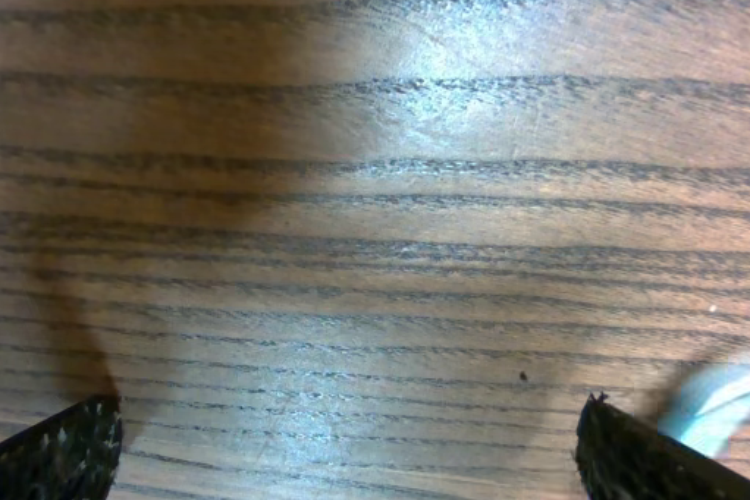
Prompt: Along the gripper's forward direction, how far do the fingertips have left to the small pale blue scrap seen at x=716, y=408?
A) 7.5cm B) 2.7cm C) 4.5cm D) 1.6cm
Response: D

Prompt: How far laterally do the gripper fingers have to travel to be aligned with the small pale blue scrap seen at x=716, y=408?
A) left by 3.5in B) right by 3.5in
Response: B

